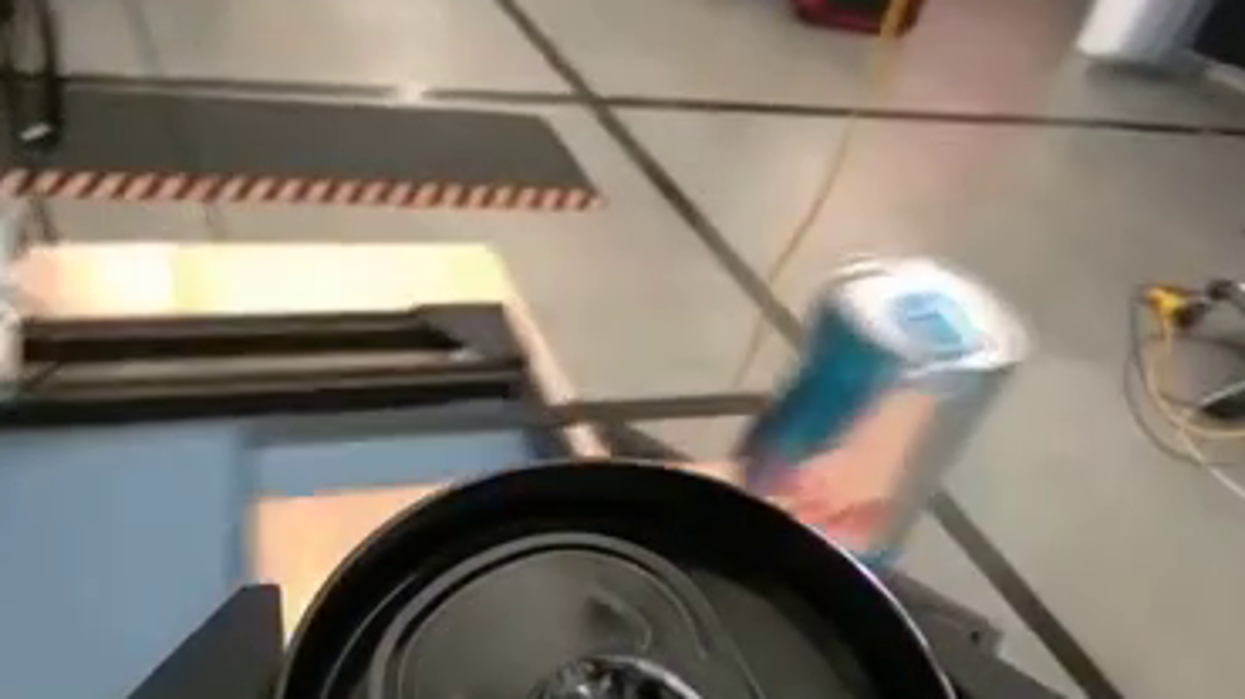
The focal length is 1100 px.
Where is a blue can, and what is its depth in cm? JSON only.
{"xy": [919, 342], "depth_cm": 27.3}
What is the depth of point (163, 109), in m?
2.676
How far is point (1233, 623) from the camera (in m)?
2.042
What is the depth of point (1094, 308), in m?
2.894
